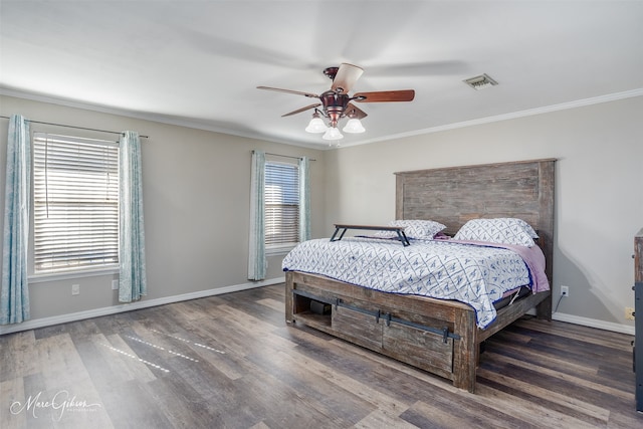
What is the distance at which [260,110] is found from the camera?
3.97 m

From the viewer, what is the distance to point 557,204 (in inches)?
147

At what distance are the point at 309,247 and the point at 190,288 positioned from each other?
7.05 feet

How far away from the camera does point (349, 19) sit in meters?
2.07

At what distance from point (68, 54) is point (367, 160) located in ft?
13.4

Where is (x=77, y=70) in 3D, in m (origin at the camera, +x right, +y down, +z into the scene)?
(-2.05, -1.21, 2.87)

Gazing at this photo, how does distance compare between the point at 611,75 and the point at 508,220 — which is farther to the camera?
the point at 508,220

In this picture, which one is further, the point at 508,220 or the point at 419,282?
the point at 508,220

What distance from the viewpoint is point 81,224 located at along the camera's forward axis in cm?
381

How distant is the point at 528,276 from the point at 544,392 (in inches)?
41.5

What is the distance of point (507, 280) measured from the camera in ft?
8.87

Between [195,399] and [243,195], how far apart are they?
3.36 meters

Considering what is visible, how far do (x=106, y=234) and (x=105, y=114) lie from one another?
1.40 meters

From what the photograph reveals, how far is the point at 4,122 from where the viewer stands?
11.1 feet

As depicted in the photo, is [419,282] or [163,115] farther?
[163,115]

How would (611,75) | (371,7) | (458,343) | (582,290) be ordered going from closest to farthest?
1. (371,7)
2. (458,343)
3. (611,75)
4. (582,290)

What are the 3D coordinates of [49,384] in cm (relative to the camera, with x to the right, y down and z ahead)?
(-193, 121, 242)

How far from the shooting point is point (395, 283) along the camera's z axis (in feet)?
8.88

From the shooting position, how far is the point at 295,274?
3.63 metres

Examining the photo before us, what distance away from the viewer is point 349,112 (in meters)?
2.97

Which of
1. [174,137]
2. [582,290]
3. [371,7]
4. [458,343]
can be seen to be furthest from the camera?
[174,137]

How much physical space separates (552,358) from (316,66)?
3.08 m

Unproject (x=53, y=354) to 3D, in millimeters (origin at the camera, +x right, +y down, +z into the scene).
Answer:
(-2287, 1193, 2906)
